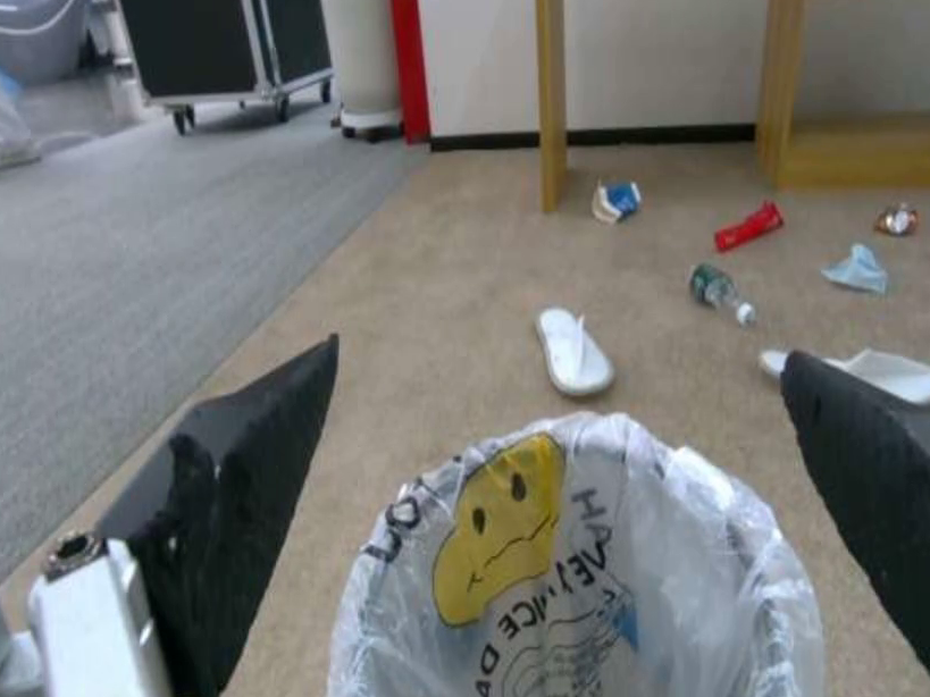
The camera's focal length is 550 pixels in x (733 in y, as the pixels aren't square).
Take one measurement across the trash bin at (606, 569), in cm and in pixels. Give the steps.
Real span ≈ 25.5 cm
Edge pixels: (352, 569), (803, 569)
Apparent span = 803 − 352 = 451 px
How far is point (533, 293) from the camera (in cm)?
122.6
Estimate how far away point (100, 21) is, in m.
5.038
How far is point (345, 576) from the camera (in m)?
0.694
